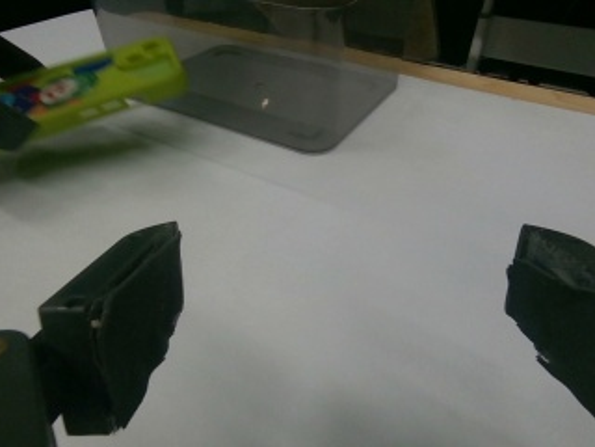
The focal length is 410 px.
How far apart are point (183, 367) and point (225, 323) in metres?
0.027

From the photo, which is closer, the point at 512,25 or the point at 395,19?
the point at 395,19

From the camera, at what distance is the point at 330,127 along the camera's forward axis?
0.932ft

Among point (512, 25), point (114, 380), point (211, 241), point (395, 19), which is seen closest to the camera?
point (114, 380)

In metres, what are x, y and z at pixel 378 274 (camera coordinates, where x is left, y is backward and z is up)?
(-0.042, -0.210, -0.027)

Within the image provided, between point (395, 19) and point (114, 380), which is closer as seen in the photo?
point (114, 380)

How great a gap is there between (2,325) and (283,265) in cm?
13.5

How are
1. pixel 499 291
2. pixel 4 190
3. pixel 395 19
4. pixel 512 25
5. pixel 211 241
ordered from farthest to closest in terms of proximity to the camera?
pixel 512 25 > pixel 395 19 > pixel 4 190 > pixel 211 241 > pixel 499 291

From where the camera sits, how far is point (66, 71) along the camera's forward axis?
0.279m

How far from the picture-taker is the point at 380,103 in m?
0.354

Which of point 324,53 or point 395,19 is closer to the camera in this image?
point 324,53

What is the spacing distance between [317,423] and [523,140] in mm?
273

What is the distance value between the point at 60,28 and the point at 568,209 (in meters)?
0.619

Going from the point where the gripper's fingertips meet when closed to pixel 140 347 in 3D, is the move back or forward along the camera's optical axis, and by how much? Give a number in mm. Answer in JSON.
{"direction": "back", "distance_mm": 40}

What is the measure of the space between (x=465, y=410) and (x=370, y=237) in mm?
102

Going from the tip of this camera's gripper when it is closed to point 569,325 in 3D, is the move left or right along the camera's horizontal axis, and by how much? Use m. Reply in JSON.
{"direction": "right", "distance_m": 0.039}

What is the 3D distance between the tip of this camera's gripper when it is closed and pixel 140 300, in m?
0.056

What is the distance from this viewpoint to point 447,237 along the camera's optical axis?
230 millimetres

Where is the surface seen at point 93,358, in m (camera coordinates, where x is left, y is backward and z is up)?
(0.031, -0.062, -0.020)

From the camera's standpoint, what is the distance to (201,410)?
15.8 cm

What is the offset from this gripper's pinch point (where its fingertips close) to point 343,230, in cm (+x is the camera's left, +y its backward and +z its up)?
(-1.6, -12.3, 0.3)

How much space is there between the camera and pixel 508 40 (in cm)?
145.1

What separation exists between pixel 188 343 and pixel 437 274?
128 mm

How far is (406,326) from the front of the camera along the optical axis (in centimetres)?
18.6

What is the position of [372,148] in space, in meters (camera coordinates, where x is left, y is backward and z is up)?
(-0.057, -0.304, 0.057)

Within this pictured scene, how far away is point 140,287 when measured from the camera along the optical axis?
0.072 m

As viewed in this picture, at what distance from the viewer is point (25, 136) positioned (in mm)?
232
